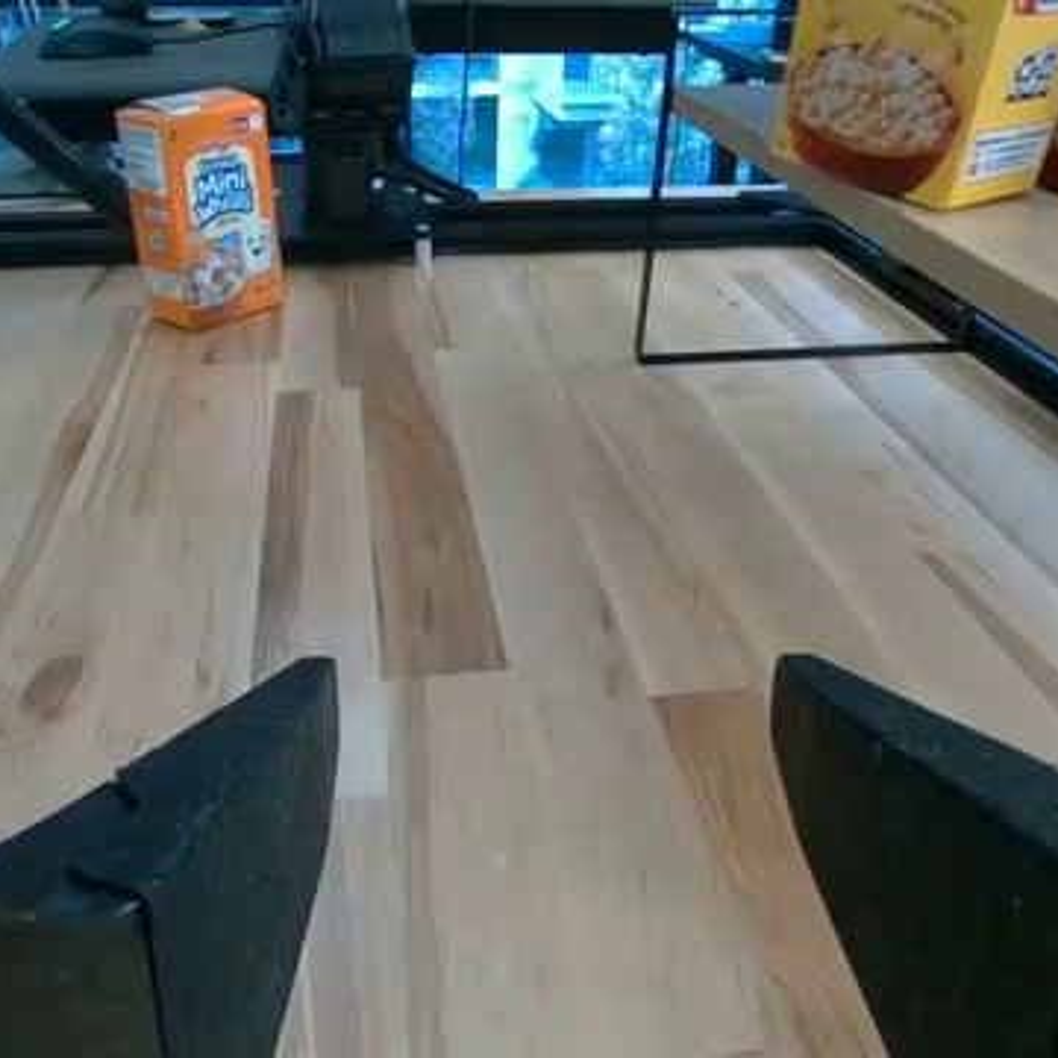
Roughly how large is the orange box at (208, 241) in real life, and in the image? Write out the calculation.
Real size ~ 12.8 cm
Edges: (187, 96), (221, 323)
Apparent size = sqrt((221 - 187)**2 + (323 - 96)**2) = 230 px
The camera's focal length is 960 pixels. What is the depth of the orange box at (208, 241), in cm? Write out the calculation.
Distance from the camera = focal length * real size / apparent size = 960 * 12.8 / 230 = 53.4 cm
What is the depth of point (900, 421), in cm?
49.2
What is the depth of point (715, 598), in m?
0.36
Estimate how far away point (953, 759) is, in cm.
7.7
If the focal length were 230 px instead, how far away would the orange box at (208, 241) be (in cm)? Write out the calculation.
Distance from the camera = focal length * real size / apparent size = 230 * 12.8 / 230 = 12.8 cm
